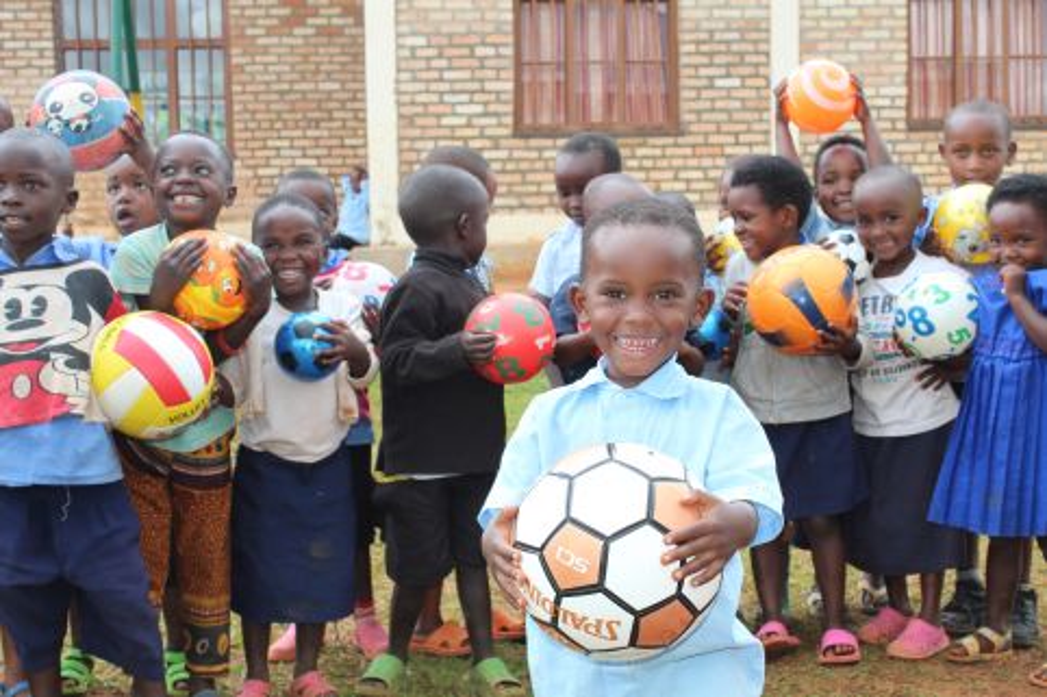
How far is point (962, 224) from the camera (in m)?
4.383
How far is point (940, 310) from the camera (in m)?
4.156
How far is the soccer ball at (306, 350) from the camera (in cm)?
392.0
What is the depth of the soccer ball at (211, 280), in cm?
368.4
